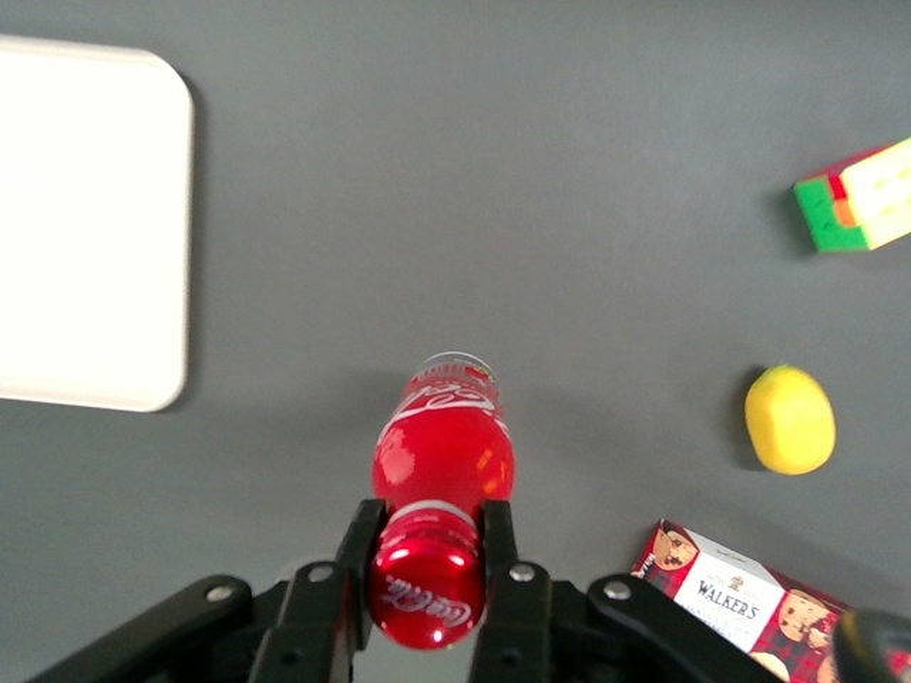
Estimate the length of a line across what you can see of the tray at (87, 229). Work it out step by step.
True size ≈ 27.4 cm
Edge pixels: (97, 46), (97, 407)
Apparent size = 407 − 46 = 361 px
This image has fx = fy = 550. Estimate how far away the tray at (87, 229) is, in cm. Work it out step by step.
Depth = focal length × true size ÷ apparent size = 550 × 27.4 ÷ 361 = 41.7 cm
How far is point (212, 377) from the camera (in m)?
0.436
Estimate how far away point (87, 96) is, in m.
0.404
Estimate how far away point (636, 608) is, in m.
0.095
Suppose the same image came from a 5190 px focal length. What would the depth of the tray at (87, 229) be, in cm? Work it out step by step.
Depth = focal length × true size ÷ apparent size = 5190 × 27.4 ÷ 361 = 393.9 cm
